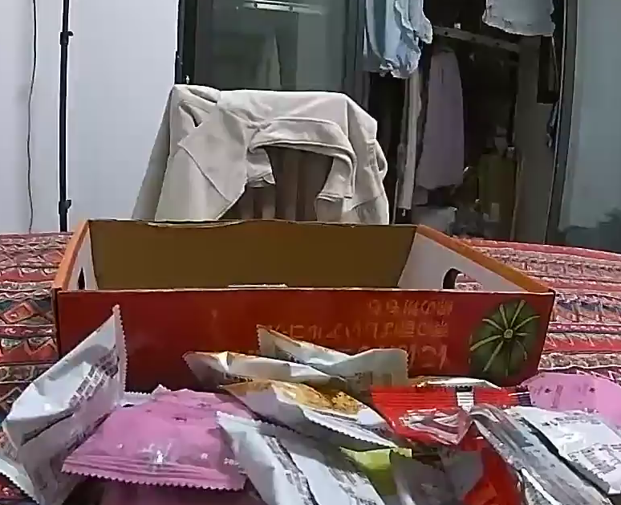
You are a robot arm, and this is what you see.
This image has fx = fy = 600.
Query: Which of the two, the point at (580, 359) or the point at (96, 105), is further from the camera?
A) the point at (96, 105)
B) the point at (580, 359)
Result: A) the point at (96, 105)
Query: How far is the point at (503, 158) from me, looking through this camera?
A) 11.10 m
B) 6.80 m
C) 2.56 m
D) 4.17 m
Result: D) 4.17 m
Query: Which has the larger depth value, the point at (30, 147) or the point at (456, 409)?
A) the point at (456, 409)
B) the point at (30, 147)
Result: B) the point at (30, 147)
